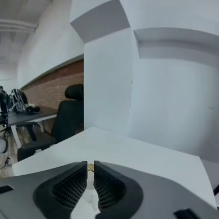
Is pixel [38, 76] out past 60 cm from the camera?
Answer:
Yes.
Pixel [36, 82] is how far from the camera (cm)?
Answer:
154 cm.
What's the distance between pixel [38, 76] and pixel [36, 82] (cm)?
Answer:
48 cm.
Tell me if pixel [93, 146] is nearer to the camera than 70 cm.
Answer:
Yes.
Determine whether pixel [50, 120] is located at a distance greater than 300 cm from the camera.
Answer:
No.
Please determine how far apart pixel [35, 56] and pixel [123, 87] are. In cm, please.
Answer:
194 cm.
Of pixel [123, 87] and pixel [40, 128], which lies nearer to the camera?
Answer:
Pixel [123, 87].
Estimate the distance that separates pixel [93, 146] and pixel [50, 120]. In cm, please.
Answer:
162 cm.
